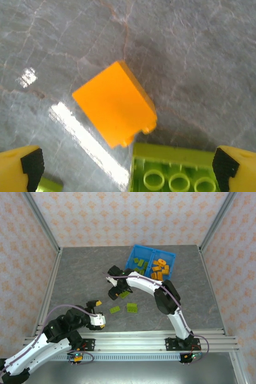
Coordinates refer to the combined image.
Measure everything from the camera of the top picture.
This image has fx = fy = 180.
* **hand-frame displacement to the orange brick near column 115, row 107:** Left by 0.7 cm, up by 1.8 cm, forward by 1.5 cm
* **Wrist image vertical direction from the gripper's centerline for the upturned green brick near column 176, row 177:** Down
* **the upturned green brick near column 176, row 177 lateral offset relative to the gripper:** Right by 3.2 cm
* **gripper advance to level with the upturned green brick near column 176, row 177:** 1.1 cm
